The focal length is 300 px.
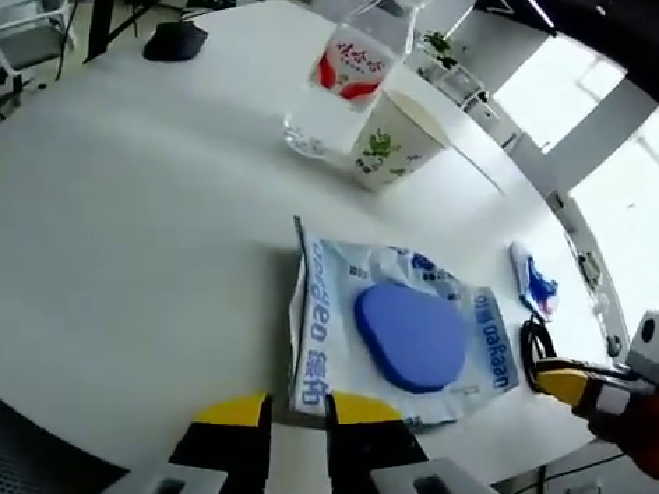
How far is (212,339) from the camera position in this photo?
0.127m

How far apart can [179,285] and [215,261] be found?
0.082ft

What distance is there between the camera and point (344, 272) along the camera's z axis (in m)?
0.179

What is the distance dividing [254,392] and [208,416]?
0.151 feet

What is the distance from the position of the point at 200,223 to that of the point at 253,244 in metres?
0.034

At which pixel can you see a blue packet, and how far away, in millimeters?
(535, 282), 377 millimeters

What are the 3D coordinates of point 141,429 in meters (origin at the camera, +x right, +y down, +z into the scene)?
(-0.076, 0.075, 0.086)

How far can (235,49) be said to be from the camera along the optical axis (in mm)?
311

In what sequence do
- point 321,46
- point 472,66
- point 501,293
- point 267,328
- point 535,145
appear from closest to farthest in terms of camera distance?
point 267,328, point 501,293, point 321,46, point 535,145, point 472,66

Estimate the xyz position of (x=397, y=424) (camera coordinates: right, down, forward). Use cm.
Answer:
(2.3, 5.6, 8.1)

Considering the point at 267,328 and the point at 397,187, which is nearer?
the point at 267,328

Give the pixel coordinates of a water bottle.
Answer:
(360,66)

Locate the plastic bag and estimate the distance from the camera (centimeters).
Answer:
[402,331], 17.5 centimeters

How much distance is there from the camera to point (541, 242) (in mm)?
639

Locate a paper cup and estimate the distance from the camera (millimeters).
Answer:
[395, 143], 222 millimeters

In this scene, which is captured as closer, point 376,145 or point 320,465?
point 320,465

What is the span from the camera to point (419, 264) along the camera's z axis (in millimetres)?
225

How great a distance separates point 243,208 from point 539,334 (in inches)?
15.94

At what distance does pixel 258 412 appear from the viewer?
0.087m

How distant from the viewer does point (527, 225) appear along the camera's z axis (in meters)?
0.609

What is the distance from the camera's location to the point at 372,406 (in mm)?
93
